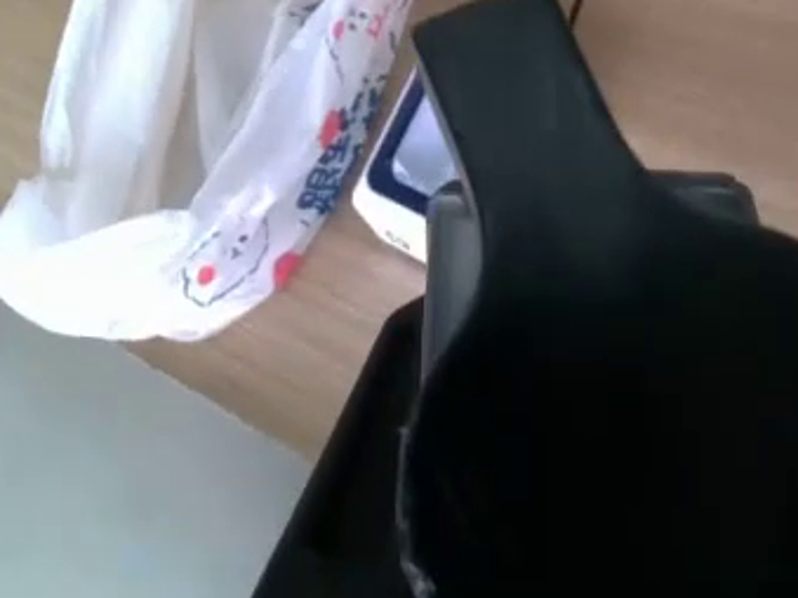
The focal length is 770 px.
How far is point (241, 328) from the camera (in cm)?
50.9
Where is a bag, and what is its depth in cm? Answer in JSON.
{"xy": [229, 38], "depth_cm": 55.6}
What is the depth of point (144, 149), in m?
0.538
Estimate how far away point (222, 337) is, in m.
0.511
